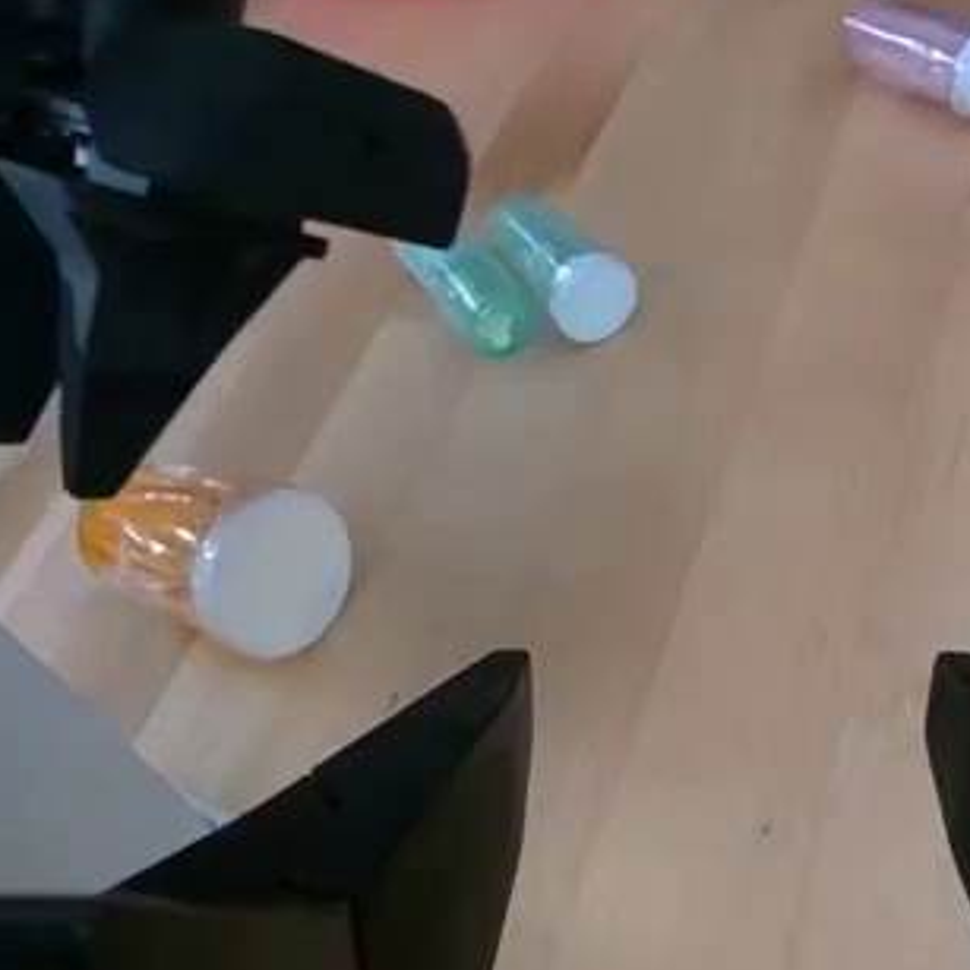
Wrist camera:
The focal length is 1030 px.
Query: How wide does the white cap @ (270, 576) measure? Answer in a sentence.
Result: Side to side, the width of the white cap @ (270, 576) is about 43 millimeters.
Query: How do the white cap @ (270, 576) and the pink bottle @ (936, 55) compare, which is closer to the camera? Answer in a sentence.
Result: Between the white cap @ (270, 576) and the pink bottle @ (936, 55), the one closer to the camera is the white cap.
